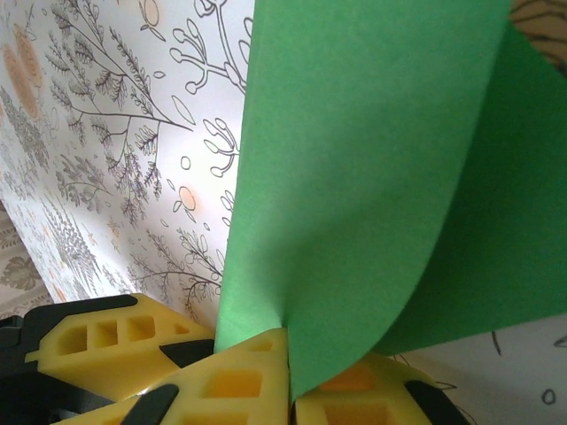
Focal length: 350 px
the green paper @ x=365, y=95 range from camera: 0.05 m.
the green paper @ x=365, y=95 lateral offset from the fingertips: Right by 0.01 m.
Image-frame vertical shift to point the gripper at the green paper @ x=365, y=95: Up.
